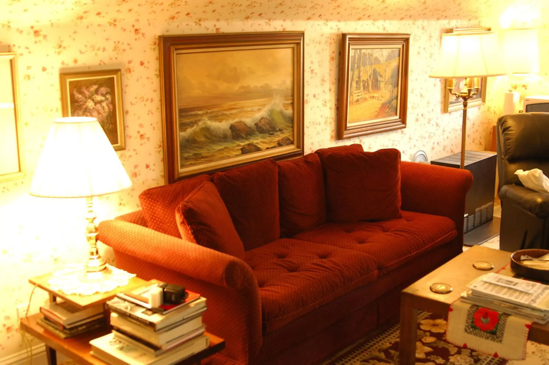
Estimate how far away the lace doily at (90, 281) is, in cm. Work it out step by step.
Endpoints: (47, 280), (130, 279)
Actual size ≈ 35.3 cm
Size in the image = √((130 − 47)² + (280 − 279)²) = 83 px
Focal length ≈ 600 px
Distance = focal length × actual size / size in the image = 600 × 35.3 / 83 = 255.2 cm
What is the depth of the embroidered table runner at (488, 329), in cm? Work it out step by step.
Endpoints: (447, 320), (527, 343)
Actual size ≈ 33.7 cm
Size in the image = √((527 − 447)² + (343 − 320)²) = 83 px
Distance = focal length × actual size / size in the image = 600 × 33.7 / 83 = 243.6 cm
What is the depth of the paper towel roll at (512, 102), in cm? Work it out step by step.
Endpoints: (512, 90), (510, 114)
Actual size ≈ 24.1 cm
Size in the image = √((512 − 510)² + (114 − 90)²) = 24 px
Distance = focal length × actual size / size in the image = 600 × 24.1 / 24 = 602.5 cm
